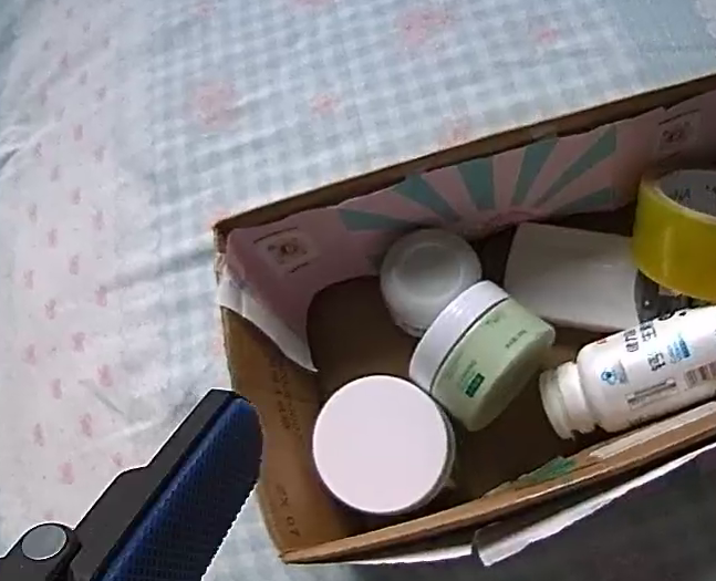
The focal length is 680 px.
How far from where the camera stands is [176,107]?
0.523 metres

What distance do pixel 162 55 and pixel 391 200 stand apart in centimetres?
30.9

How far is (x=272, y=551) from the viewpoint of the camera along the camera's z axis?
1.272 feet

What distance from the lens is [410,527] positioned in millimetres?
278

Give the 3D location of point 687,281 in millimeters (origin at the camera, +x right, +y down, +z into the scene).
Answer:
(161, -2, 308)

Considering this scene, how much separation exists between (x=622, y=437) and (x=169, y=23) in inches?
19.41

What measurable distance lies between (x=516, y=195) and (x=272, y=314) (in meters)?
0.151

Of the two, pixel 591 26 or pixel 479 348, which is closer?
pixel 479 348

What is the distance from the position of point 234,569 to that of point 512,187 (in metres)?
0.283

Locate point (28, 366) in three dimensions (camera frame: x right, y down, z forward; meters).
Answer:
(-0.258, 0.063, 0.481)

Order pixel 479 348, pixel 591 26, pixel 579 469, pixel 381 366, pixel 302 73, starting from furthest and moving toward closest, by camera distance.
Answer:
pixel 302 73 → pixel 591 26 → pixel 381 366 → pixel 479 348 → pixel 579 469

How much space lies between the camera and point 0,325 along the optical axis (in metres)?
0.503

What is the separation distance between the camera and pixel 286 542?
0.292 m

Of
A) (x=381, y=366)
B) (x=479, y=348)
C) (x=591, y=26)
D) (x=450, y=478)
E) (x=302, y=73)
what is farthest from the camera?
(x=302, y=73)

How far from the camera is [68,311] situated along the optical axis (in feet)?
1.596

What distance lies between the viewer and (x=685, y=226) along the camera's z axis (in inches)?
11.80

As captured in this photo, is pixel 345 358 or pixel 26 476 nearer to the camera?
pixel 345 358

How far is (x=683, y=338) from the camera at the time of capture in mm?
304

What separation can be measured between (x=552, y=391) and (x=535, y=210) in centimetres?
11.2

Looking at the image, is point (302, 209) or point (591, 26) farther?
point (591, 26)

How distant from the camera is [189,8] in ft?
1.835

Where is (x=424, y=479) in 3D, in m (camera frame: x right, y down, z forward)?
(0.029, 0.092, 0.322)

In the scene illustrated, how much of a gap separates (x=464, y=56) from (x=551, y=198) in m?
0.151
